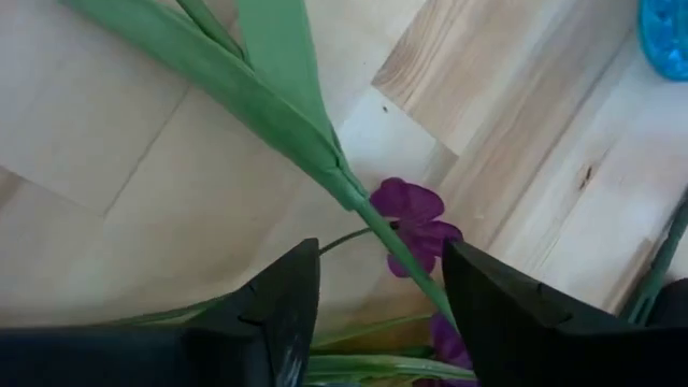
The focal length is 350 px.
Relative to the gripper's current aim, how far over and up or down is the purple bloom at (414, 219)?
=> Right by 13 millimetres; up by 2 millimetres
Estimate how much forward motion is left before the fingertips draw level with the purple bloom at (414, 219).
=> 21 millimetres
